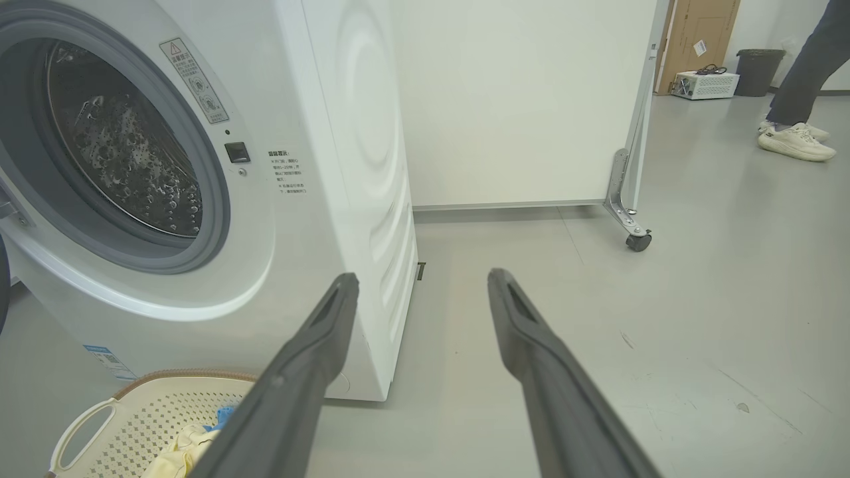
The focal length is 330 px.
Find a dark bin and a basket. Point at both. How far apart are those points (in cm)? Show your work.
Dark bin: at (760, 60), depth ≈ 216.4 cm
Basket: at (175, 399), depth ≈ 54.2 cm
Offset in the image plane ≈ 311.1 cm
Depth offset = 216.4 − 54.2 = 162.2 cm
Distance = √(offset in the image plane² + depth offset²) = √(311.1² + 162.2²) = 350.8 cm
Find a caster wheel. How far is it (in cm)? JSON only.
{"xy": [639, 241], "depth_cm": 88.8}
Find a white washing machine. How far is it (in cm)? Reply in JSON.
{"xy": [204, 161], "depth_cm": 36.1}
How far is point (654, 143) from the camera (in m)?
1.579
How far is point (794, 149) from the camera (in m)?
1.297
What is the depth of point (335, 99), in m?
0.365
